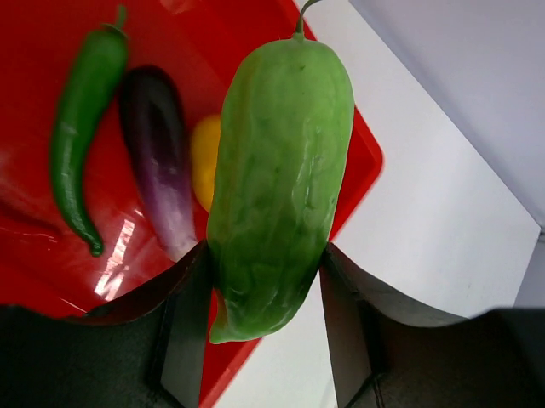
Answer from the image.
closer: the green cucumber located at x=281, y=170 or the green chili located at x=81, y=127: green cucumber
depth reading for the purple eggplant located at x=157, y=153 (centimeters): 23
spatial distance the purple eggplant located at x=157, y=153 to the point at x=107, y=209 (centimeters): 7
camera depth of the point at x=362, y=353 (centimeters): 8
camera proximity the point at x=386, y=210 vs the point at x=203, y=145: point at x=203, y=145
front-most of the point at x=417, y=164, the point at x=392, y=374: point at x=392, y=374
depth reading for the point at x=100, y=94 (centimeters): 22
